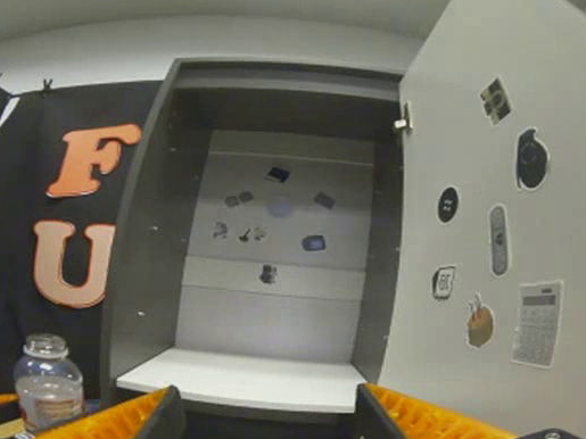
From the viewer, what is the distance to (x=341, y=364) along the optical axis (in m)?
0.743

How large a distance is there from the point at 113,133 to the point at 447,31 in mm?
1073

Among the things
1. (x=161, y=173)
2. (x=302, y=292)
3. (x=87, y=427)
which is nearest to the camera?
(x=87, y=427)

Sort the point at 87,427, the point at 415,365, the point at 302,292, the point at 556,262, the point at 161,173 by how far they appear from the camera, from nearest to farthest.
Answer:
the point at 87,427 → the point at 556,262 → the point at 415,365 → the point at 161,173 → the point at 302,292

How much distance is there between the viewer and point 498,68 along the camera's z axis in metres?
0.243

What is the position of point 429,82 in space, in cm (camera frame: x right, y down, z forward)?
(18.4, -21.1, 43.0)

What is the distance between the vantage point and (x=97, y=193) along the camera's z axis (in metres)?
1.016

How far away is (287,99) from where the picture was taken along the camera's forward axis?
0.660 m

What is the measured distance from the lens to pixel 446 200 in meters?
0.349

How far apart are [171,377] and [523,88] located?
63.3cm

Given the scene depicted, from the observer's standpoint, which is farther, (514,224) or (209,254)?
(209,254)

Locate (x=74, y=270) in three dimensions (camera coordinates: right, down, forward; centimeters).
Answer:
(-66.1, 16.2, 94.3)

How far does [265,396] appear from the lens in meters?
0.489

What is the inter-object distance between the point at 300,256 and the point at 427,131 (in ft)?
1.532

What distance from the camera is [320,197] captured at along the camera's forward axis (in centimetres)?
84.9

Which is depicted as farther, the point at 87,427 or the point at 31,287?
the point at 31,287

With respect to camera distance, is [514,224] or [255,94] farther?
[255,94]

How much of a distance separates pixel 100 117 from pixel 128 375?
102.1 cm

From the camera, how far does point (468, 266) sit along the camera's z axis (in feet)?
0.915

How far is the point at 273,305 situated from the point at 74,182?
0.800 m

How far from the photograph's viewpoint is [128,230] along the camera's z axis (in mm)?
473

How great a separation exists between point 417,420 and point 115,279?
453 mm

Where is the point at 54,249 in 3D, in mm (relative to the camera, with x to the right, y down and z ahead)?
(-749, 91, 957)
